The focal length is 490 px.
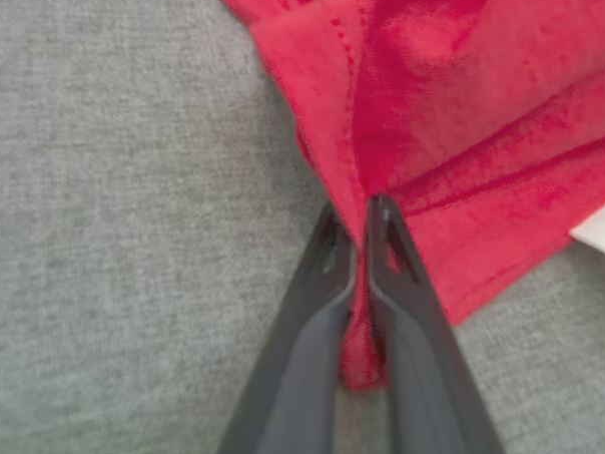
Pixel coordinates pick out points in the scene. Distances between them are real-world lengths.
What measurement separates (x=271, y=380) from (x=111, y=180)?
0.05 meters

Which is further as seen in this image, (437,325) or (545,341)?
(545,341)

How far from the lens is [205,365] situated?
0.269ft

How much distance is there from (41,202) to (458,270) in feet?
0.26

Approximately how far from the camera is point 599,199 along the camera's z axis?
0.11m

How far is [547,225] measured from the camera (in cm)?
10.5

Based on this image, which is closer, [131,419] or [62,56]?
[131,419]

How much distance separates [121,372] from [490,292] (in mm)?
69

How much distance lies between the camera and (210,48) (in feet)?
0.36

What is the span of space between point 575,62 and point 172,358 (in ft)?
0.29

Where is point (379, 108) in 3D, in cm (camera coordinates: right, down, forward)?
(1.5, -2.3, 9.2)

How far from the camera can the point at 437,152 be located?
0.10m

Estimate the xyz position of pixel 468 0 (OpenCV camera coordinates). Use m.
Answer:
(0.031, -0.043, 0.087)

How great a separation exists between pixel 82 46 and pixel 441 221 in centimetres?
8.5

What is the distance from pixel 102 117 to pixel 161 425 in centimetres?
5.8

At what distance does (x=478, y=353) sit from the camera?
9.1 cm

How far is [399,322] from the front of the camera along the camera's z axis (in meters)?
0.07

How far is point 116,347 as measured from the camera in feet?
0.27

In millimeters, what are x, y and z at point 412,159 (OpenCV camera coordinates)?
(22, -14, 97)

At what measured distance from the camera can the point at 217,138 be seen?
100mm

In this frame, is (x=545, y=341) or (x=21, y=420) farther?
(x=545, y=341)
